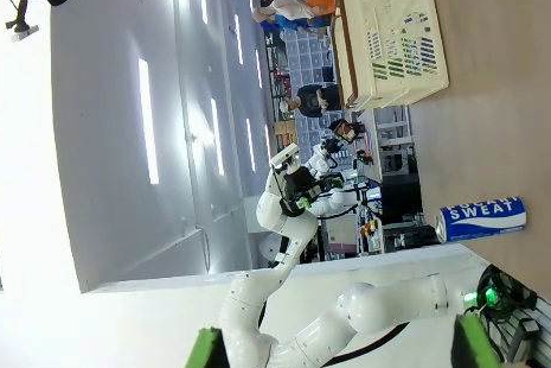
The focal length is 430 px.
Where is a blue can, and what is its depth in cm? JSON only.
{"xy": [466, 221], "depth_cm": 55.8}
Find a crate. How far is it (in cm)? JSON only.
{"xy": [386, 33], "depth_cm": 80.5}
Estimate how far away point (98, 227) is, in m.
2.613
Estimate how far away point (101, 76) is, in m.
2.794
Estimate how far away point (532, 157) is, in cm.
50.2
